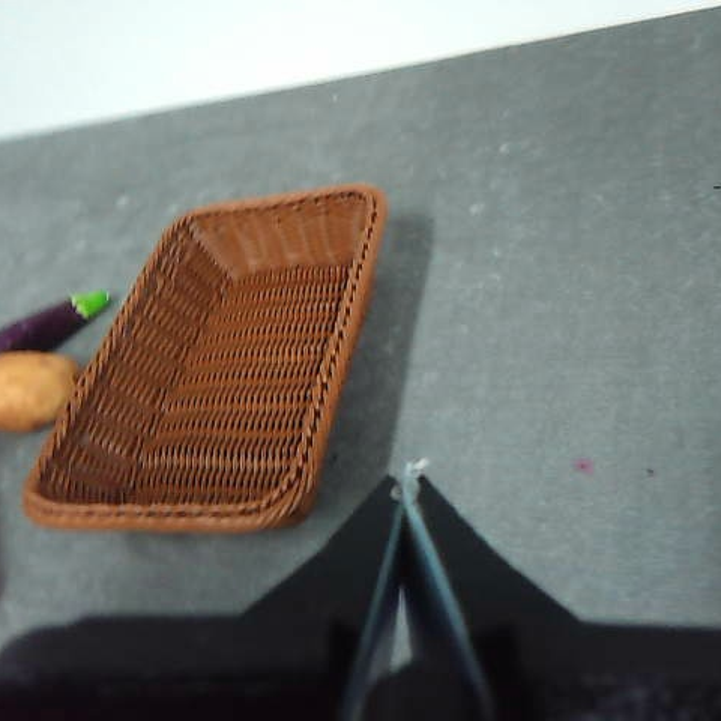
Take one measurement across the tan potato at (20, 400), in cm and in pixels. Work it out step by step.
Physical span ≈ 6.0 cm
Edge pixels: (20, 352), (20, 430)
Apparent span = 430 − 352 = 78 px
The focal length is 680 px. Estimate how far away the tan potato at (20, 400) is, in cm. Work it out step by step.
Depth = focal length × physical span ÷ apparent span = 680 × 6.0 ÷ 78 = 52.3 cm
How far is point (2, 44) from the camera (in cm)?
82.8
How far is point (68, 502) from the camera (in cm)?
42.7
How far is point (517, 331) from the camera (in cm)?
46.8
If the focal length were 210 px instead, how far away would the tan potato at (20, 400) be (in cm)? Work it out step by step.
Depth = focal length × physical span ÷ apparent span = 210 × 6.0 ÷ 78 = 16.2 cm
